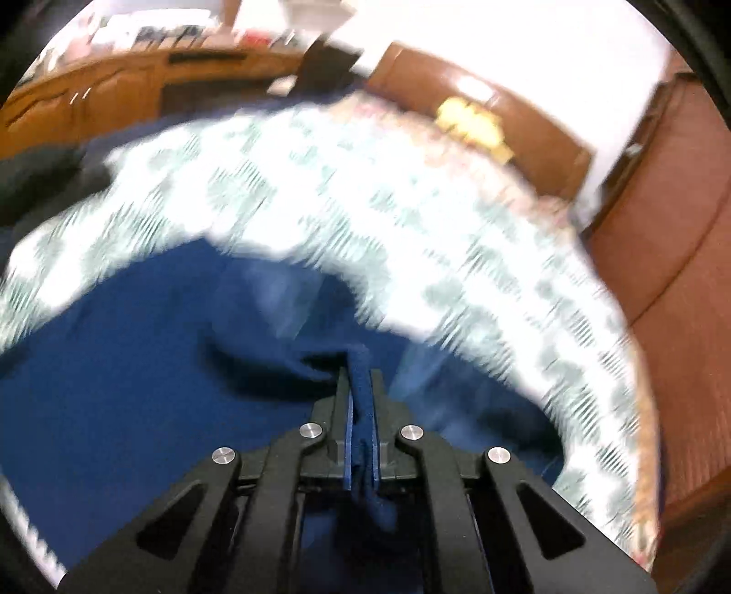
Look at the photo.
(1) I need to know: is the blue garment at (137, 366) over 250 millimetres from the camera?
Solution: No
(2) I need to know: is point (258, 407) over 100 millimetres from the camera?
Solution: Yes
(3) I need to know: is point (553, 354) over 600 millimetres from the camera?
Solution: No
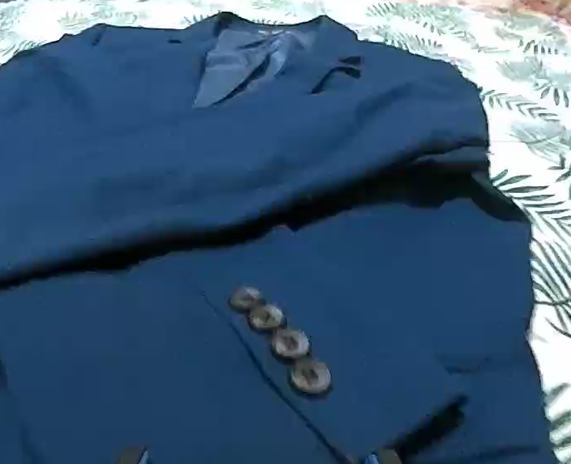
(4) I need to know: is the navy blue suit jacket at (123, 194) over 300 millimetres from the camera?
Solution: No
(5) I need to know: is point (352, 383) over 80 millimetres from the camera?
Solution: Yes
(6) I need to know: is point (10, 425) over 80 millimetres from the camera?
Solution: Yes
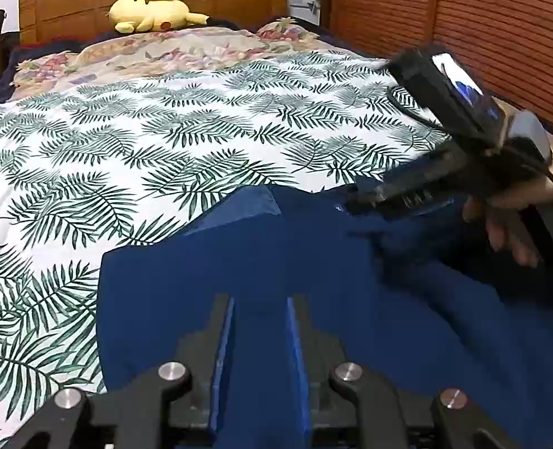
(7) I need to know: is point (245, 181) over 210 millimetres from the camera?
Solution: Yes
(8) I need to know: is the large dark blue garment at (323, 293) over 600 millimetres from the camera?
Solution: No
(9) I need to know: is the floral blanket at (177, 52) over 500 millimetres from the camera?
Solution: Yes
